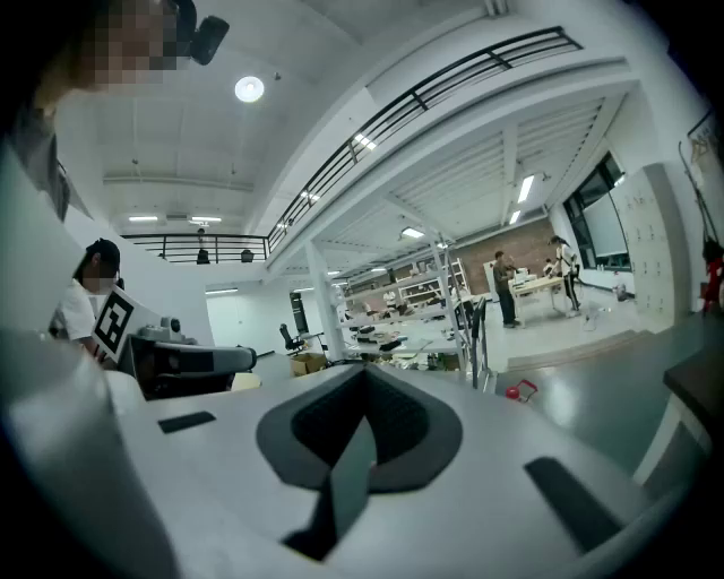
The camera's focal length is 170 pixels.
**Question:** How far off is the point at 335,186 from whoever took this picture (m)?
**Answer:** ~2.294m

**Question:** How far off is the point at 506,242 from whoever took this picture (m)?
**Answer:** ~4.351m

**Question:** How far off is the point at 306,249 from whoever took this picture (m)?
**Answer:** ~3.297m

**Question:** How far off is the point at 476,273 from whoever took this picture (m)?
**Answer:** ~5.152m

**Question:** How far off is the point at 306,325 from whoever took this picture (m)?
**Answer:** ~7.321m

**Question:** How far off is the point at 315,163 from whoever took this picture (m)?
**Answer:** ~3.898m

